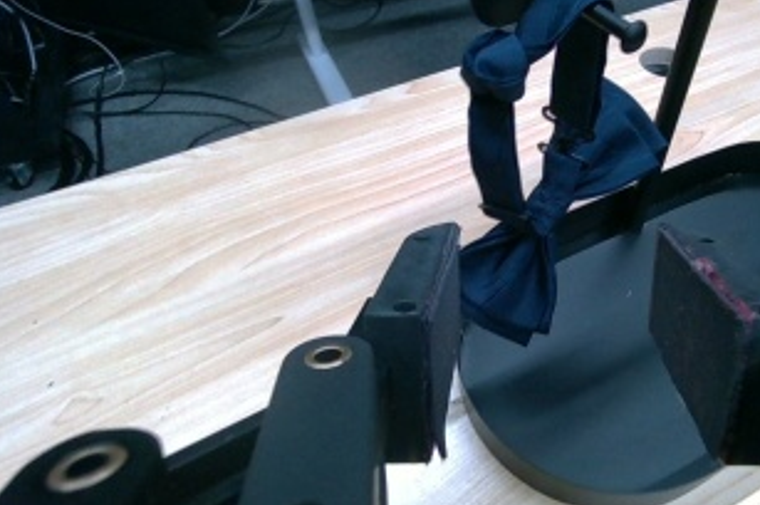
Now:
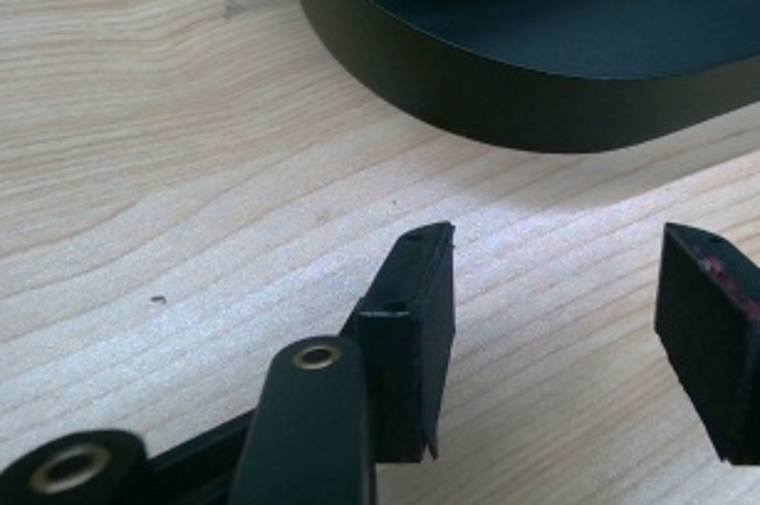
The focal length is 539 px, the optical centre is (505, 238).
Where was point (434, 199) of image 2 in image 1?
out of view
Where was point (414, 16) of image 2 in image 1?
[535, 417]
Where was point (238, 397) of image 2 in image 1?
out of view
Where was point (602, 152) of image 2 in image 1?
[661, 504]
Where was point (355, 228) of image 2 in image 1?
out of view
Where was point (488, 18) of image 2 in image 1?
[579, 410]
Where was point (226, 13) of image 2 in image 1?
hidden
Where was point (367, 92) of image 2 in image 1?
[515, 479]
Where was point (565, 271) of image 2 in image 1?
out of view
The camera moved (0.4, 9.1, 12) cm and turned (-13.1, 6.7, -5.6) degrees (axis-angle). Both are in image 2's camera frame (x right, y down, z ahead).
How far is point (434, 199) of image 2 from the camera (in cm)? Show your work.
In image 1: out of view, so can't triangulate
Estimated depth ≈ 13.5 cm
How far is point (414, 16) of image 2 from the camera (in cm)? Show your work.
In image 1: (535, 417)
Lens distortion: small
With the camera's turn undone = (535, 417) rotated by (13.1, -6.7, 5.6) degrees = (461, 287)
Parallax in y = 287 - 16 = 271 px
Pixels from centre = 287 - 238 = 49 px
Depth = (focal length × move down - pixels from centre × move ahead) / parallax = (539 × 9.1 - 49 × 12) / 271 = (4904.9 - 588) / 271 = 4316.9 / 271 = 15.9 cm
